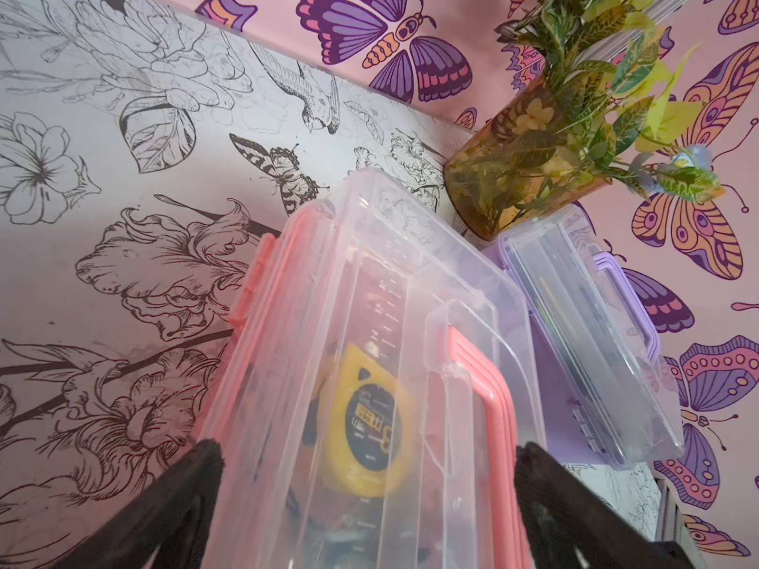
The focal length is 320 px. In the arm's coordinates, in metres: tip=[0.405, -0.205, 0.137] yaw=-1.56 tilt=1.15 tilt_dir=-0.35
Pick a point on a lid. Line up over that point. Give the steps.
Lid: at (611, 406)
Where the gripper would land: (233, 474)
Gap right in the picture: about 0.331 m
Gap up in the picture: about 0.058 m
Picture right, in the arm's axes = (cos(yaw), sin(yaw)) = (cos(-1.56), sin(-1.56)) = (0.011, -1.000)
Picture up, in the arm's axes = (-sin(yaw), cos(yaw)) = (1.000, 0.011)
Move = gap right * picture right + gap up * picture up = 0.331 * (0.011, -1.000) + 0.058 * (1.000, 0.011) = (0.062, -0.330) m
New position = tip + move = (0.405, -0.205) + (0.062, -0.330) = (0.467, -0.535) m
Length of the move = sqrt(0.062^2 + (-0.330)^2) = 0.336 m
Lined up to begin with (within 0.02 m)? 0.336 >= 0.02, so no
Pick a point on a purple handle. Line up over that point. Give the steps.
Purple handle: at (605, 261)
Where the gripper would land: (233, 474)
Gap right in the picture: about 0.341 m
Gap up in the picture: about 0.203 m
Picture right, in the arm's axes = (cos(yaw), sin(yaw)) = (cos(-1.56), sin(-1.56)) = (0.011, -1.000)
Picture up, in the arm's axes = (-sin(yaw), cos(yaw)) = (1.000, 0.011)
Move = gap right * picture right + gap up * picture up = 0.341 * (0.011, -1.000) + 0.203 * (1.000, 0.011) = (0.207, -0.339) m
New position = tip + move = (0.405, -0.205) + (0.207, -0.339) = (0.612, -0.544) m
Length of the move = sqrt(0.207^2 + (-0.339)^2) = 0.397 m
Lined up to begin with (within 0.02 m)? 0.397 >= 0.02, so no
